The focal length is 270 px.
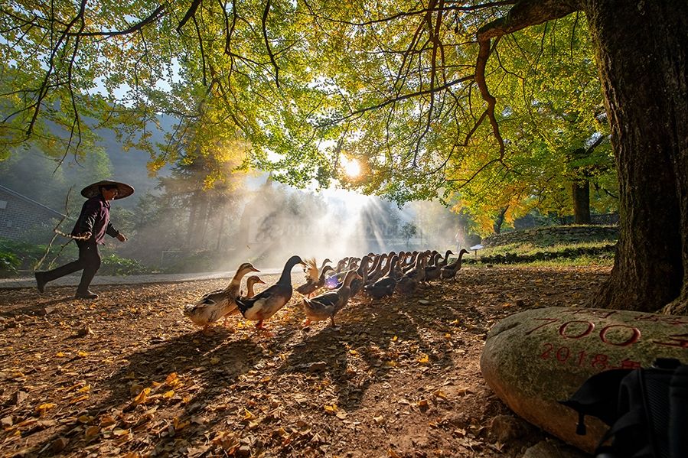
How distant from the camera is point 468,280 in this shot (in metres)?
8.88

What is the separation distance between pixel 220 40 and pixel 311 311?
837 cm

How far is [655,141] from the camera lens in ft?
8.88

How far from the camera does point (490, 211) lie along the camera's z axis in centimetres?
2009

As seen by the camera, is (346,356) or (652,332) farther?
(346,356)

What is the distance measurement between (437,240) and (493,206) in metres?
59.1

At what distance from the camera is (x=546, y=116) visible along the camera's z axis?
1034cm

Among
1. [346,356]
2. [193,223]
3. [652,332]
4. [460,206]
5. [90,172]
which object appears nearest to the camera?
[652,332]

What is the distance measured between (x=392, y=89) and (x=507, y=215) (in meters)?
22.9

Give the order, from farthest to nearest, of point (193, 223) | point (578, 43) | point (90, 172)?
point (90, 172) → point (193, 223) → point (578, 43)

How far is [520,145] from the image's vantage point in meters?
11.4

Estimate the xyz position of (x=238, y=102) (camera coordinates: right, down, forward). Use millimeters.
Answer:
(-3582, -4308, 9023)

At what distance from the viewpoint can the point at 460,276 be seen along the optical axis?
993cm

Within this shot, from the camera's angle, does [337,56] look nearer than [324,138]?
Yes

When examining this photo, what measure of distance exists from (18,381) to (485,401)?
5.01 meters

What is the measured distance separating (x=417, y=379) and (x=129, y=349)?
414 cm

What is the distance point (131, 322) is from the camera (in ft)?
17.3

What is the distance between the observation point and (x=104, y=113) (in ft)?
26.1

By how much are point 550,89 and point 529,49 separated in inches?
60.2

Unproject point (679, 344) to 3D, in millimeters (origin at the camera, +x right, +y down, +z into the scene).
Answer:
(2107, 725, 1669)

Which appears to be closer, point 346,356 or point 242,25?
point 346,356

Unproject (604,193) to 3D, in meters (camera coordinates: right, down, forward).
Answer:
(22.68, -3.13, 23.19)

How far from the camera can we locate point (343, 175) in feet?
36.6
